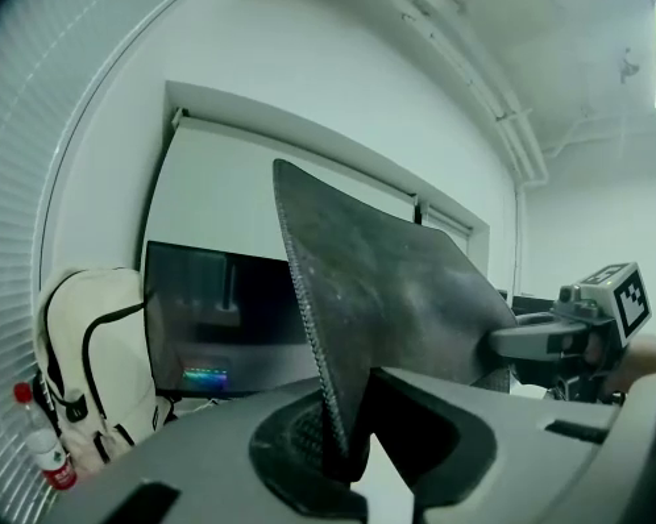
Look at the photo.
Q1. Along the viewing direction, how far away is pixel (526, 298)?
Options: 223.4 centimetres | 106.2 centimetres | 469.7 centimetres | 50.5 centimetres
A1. 106.2 centimetres

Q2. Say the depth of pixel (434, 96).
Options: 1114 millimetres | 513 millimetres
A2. 1114 millimetres

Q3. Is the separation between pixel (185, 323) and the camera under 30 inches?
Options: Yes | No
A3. Yes

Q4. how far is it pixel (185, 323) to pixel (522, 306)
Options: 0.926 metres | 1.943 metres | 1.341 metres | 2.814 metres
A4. 1.943 metres

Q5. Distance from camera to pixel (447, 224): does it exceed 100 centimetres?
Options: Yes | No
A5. Yes

